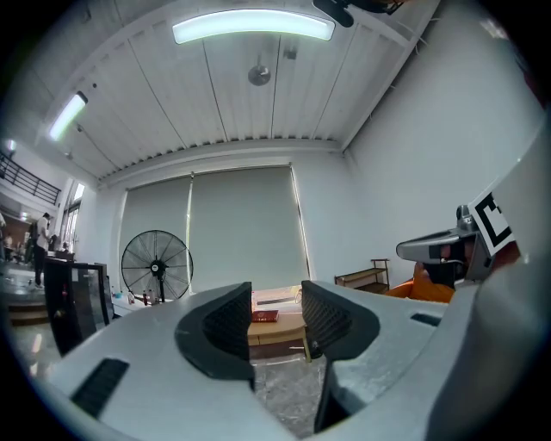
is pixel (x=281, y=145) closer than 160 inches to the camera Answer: yes
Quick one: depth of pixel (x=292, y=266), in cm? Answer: approx. 176.5 centimeters
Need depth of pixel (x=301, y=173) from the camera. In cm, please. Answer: approx. 197.7 centimeters
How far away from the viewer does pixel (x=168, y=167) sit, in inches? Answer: approx. 72.4 inches
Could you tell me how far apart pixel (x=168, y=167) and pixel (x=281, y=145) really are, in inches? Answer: approx. 80.3 inches
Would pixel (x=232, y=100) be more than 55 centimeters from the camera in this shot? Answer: yes
